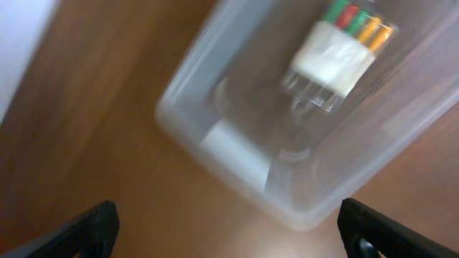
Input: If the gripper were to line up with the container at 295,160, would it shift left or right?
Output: right
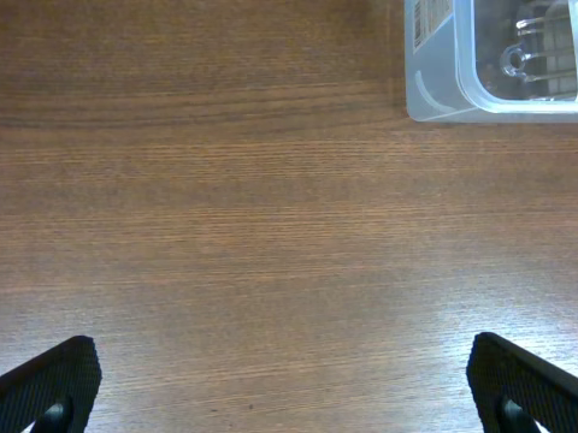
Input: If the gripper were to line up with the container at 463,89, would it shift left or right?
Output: right
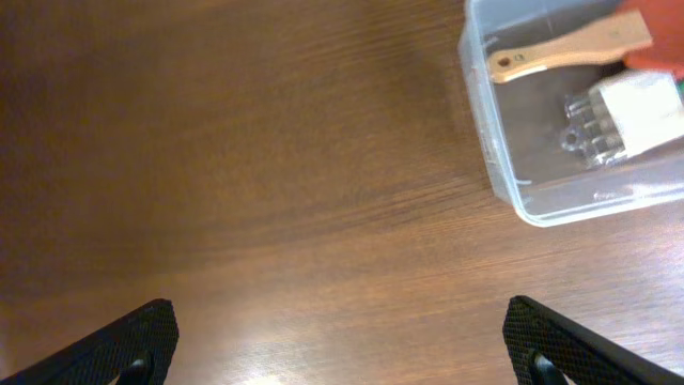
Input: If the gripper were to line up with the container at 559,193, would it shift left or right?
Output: right
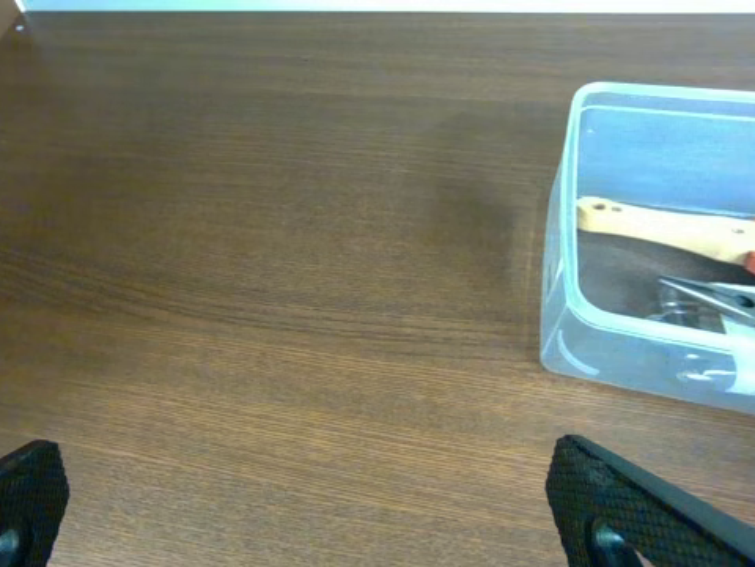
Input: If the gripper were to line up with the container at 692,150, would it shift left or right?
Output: right
